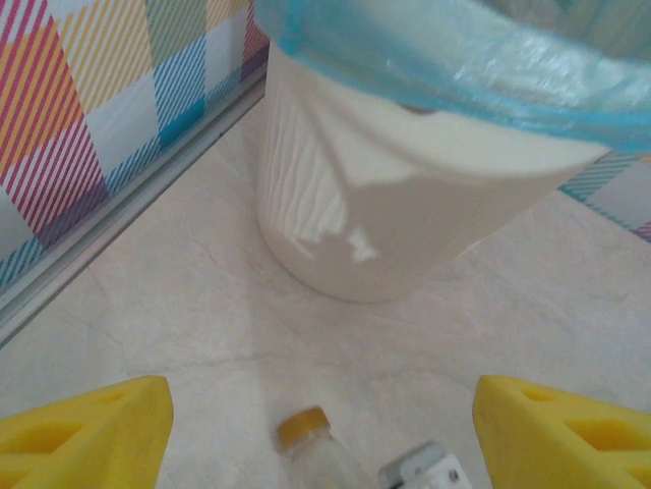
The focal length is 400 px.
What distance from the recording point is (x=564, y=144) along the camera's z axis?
181 millimetres

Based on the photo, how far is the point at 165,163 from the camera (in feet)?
1.525

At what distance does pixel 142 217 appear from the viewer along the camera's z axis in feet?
1.295

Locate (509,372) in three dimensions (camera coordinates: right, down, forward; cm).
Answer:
(19.7, 13.1, 41.2)

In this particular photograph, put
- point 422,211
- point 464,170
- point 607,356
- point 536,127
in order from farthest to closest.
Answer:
point 607,356
point 422,211
point 464,170
point 536,127

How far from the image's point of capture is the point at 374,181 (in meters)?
0.237

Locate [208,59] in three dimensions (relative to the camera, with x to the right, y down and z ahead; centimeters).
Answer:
(-13.3, -22.2, 47.4)

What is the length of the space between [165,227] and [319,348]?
0.632ft

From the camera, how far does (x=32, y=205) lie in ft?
1.146

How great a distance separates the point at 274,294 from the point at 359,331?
0.091 meters

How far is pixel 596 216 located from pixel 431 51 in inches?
21.78

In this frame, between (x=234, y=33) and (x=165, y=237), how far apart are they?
27.9 centimetres

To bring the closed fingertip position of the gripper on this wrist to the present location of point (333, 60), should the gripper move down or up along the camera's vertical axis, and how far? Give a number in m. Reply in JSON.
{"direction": "up", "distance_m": 0.116}

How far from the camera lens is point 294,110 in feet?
0.794

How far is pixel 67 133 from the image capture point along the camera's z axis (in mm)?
341

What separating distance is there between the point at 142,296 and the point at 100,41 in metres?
0.215

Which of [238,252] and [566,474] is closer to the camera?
[566,474]

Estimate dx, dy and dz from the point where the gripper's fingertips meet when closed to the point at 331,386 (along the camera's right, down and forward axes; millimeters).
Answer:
(10, 92, 268)

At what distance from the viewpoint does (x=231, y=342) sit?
357 millimetres

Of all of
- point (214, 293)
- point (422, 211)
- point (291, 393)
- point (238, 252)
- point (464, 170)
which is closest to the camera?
point (464, 170)

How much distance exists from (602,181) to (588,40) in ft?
1.149

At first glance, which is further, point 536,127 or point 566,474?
point 536,127

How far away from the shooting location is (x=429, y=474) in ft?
0.727

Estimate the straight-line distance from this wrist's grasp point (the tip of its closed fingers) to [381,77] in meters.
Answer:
0.132

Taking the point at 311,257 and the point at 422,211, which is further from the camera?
the point at 311,257

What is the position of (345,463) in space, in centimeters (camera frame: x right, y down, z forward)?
(1.9, 16.3, 29.9)

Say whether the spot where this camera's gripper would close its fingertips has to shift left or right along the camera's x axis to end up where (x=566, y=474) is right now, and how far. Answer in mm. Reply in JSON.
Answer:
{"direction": "right", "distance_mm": 37}
